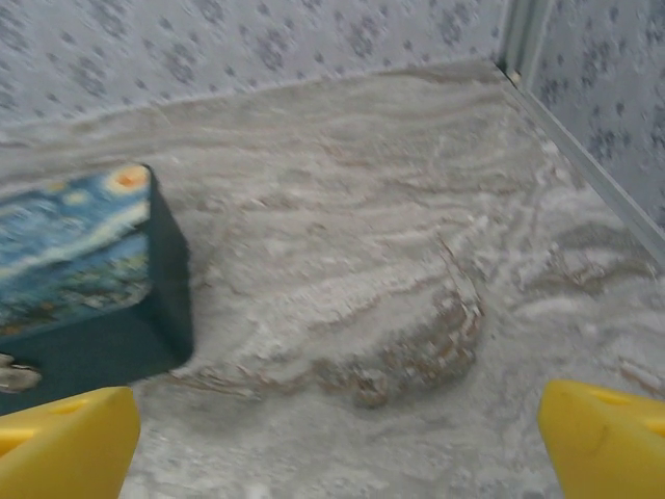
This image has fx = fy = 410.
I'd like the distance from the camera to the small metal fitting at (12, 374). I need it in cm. 21.1 centimetres
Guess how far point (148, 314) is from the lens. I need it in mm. 215 millimetres
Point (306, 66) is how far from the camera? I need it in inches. 20.7 inches
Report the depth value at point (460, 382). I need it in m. 0.236 metres
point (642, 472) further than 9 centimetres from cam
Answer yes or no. No
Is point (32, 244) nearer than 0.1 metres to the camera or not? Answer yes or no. No
